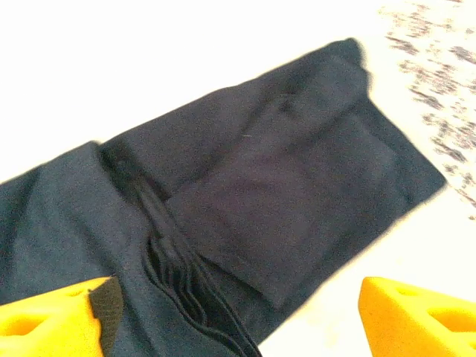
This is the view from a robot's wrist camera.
[request] Horizontally speaking, is the navy cloth seen at column 220, row 208 right of the tool tip?
[reply] No.
[request] Need depth of the navy cloth seen at column 220, row 208 from the camera.
[reply] 20.8 cm.
